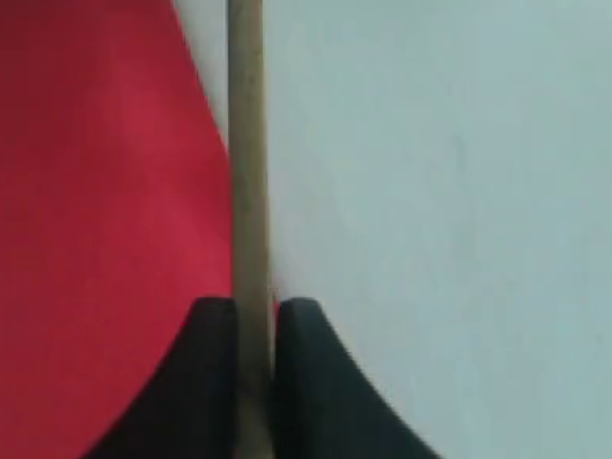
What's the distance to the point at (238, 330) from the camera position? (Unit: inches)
about 4.1 in
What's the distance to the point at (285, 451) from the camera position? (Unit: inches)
about 3.3 in
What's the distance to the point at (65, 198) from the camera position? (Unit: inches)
about 7.6 in
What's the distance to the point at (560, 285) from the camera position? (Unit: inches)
about 8.4 in
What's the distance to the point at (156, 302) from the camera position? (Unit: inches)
about 7.8 in
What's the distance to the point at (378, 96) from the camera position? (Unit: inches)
about 8.0 in
